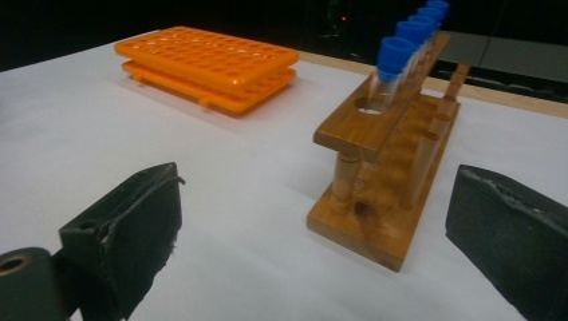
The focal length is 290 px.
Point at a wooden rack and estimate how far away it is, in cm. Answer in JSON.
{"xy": [393, 153], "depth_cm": 25.7}
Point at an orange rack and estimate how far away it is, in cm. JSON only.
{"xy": [224, 70], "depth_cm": 33.4}
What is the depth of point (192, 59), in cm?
36.0
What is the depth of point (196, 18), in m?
1.58
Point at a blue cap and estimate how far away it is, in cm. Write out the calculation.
Position in the image: (397, 50)
Endpoints: (380, 53), (407, 60)
Span in pixels = √((407 − 380)² + (60 − 53)²) = 28 px
Physical span ≈ 1.4 cm
Distance = focal length × physical span / span in pixels = 290 × 1.4 / 28 = 14.5 cm
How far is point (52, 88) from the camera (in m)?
0.41
